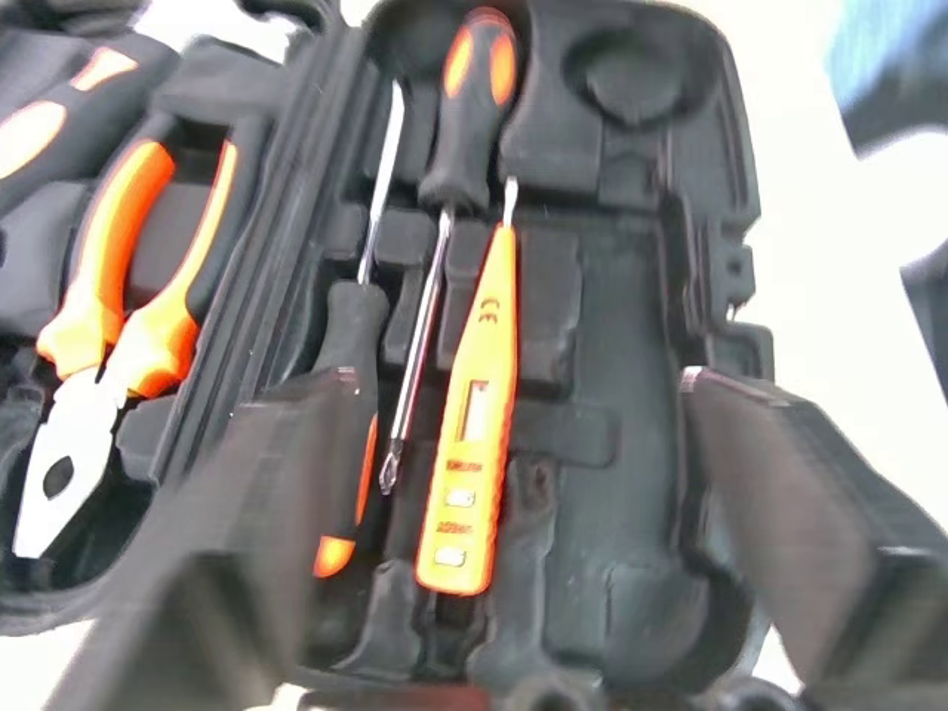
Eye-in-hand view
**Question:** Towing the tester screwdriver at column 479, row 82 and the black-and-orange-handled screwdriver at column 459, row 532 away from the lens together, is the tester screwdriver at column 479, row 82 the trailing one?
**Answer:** no

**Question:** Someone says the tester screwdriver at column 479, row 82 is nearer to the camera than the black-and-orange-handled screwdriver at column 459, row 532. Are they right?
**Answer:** no

